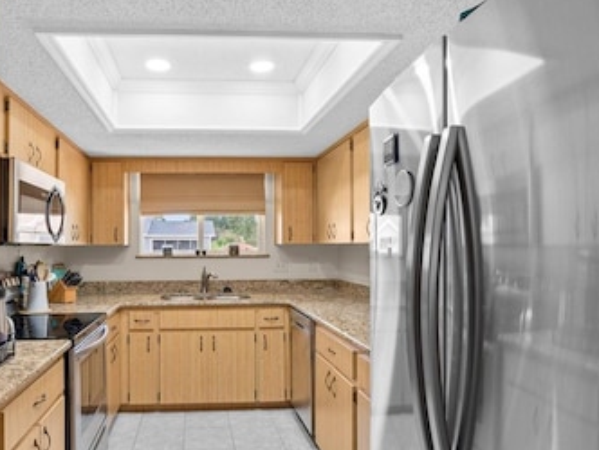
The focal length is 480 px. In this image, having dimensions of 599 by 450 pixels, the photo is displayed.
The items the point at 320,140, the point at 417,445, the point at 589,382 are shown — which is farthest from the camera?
the point at 320,140

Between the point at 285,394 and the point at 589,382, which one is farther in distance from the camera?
the point at 285,394

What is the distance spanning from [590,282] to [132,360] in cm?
355

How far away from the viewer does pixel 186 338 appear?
379 centimetres

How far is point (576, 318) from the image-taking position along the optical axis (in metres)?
0.76

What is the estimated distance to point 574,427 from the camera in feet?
2.52

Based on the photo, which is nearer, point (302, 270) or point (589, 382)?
point (589, 382)

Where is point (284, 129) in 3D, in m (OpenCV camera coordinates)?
(-0.14, -0.67, 3.44)

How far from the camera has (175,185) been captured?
4.35 metres

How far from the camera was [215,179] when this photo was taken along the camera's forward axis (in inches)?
174

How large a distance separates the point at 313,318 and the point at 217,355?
1.12m

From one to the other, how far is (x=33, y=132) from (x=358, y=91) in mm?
1843

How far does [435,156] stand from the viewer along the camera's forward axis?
3.52ft

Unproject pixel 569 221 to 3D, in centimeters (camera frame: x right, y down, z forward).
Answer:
(38, 0, 78)

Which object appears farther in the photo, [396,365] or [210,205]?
[210,205]

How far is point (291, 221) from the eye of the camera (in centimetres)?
441

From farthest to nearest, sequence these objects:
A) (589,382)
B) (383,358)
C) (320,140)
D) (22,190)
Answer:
1. (320,140)
2. (22,190)
3. (383,358)
4. (589,382)

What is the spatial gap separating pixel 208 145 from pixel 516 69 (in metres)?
3.10

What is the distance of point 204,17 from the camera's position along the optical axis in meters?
1.68

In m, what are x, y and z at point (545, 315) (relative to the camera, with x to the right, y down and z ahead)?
(0.37, 0.14, 0.81)

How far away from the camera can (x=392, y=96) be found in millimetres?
1363

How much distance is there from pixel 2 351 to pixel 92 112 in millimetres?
1569

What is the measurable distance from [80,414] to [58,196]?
1.30m
